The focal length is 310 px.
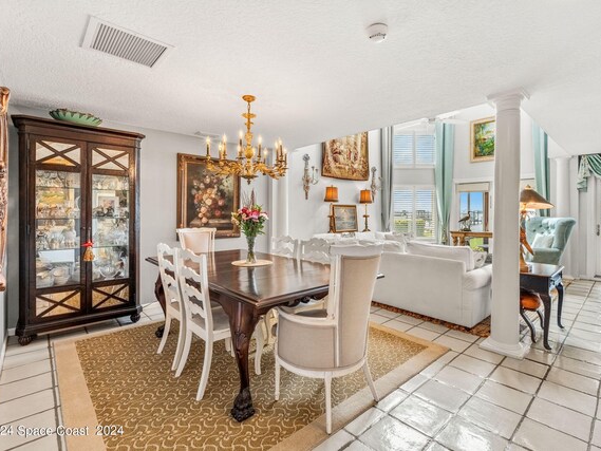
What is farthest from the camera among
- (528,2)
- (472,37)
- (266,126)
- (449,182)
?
(449,182)

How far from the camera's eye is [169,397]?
2190 mm

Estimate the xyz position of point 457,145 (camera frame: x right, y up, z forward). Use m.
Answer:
(4.15, 2.11, 7.91)

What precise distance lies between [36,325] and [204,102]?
2.75m

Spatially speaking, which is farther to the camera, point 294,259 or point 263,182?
point 263,182

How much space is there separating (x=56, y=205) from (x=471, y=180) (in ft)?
26.8

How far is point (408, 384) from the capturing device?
2.31m

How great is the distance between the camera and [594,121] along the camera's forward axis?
372cm

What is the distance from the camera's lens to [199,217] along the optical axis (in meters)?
4.71

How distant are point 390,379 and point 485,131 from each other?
728cm

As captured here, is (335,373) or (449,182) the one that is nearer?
(335,373)

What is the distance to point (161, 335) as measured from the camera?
3248mm

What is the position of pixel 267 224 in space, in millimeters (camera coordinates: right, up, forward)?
(-567, 18, 5474)

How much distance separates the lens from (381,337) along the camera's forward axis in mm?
3158

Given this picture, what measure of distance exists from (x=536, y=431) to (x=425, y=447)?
72cm

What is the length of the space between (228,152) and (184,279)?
323 centimetres

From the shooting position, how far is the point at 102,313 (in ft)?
11.4

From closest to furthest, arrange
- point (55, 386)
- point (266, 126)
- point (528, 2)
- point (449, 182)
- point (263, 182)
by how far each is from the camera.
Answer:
point (528, 2), point (55, 386), point (266, 126), point (263, 182), point (449, 182)

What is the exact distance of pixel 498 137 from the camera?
112 inches

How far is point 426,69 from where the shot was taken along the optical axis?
7.79 feet

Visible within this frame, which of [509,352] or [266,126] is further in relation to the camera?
[266,126]

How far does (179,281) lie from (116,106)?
7.28ft

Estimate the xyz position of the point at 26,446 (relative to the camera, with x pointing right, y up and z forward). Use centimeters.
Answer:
(-153, -124, 179)
